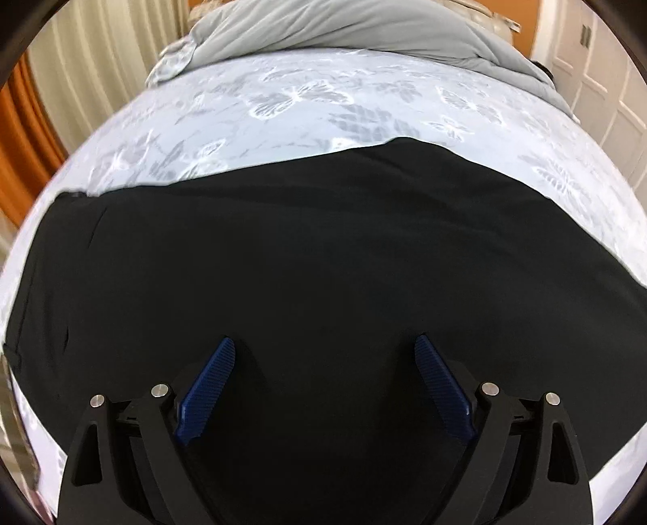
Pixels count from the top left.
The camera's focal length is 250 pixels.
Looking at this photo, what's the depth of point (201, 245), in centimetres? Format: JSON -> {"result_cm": 13.6}
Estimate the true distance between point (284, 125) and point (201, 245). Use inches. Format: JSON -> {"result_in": 6.5}
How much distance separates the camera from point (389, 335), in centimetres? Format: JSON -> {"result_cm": 11.1}
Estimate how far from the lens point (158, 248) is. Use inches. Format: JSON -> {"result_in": 5.3}
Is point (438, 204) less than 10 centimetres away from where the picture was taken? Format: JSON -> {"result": false}
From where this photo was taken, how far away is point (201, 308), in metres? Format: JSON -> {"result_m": 0.118}
